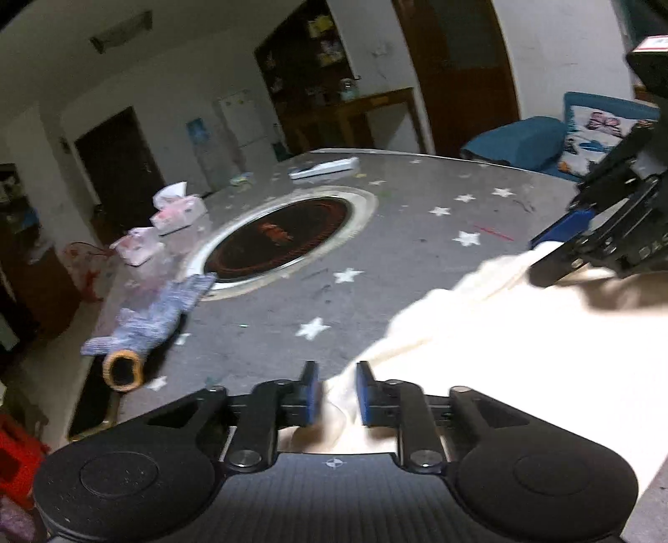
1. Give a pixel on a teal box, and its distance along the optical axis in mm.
No teal box visible
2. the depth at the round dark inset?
449 mm
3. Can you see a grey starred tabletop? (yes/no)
Yes
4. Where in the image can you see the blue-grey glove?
x=154, y=317
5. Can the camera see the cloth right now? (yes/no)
Yes
